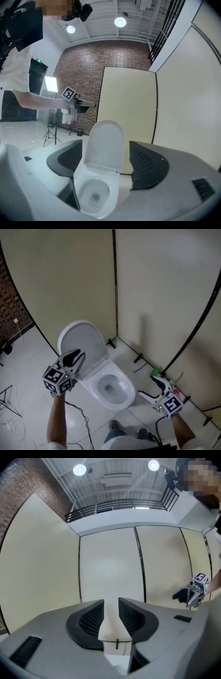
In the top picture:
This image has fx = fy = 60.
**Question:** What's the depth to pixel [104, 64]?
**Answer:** Estimated at 8.7 ft.

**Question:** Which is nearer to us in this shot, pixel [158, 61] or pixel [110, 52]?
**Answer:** Pixel [158, 61], it seems.

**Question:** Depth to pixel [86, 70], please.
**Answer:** Roughly 8.8 ft.

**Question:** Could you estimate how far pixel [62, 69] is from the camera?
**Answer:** Somewhere near 9.3 ft.

